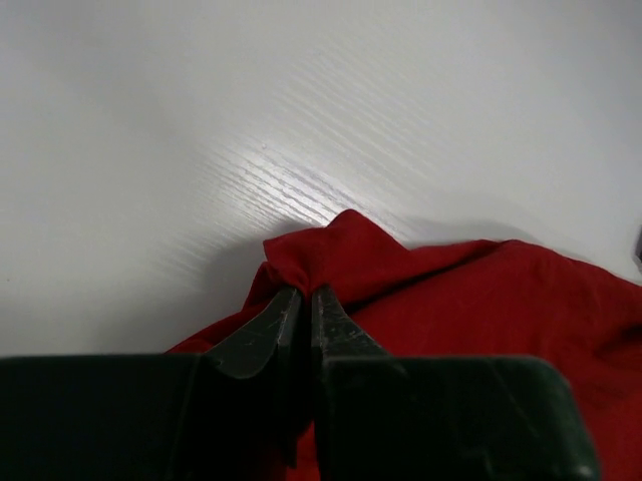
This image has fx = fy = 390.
Checking: how far is the surface at (x=91, y=279) from my camera right now in inches?
6.1

Verify: the surface at (x=173, y=323) has smaller depth from the camera than the surface at (x=613, y=355).
yep

Which is farther out, the surface at (x=462, y=118) or the surface at (x=172, y=307)?
surface at (x=462, y=118)

Looking at this photo, is the surface at (x=302, y=138) or the surface at (x=606, y=255) farther from where the picture was taken?
surface at (x=606, y=255)

How far does the surface at (x=606, y=255) sit from the surface at (x=302, y=138) in inches?
10.8

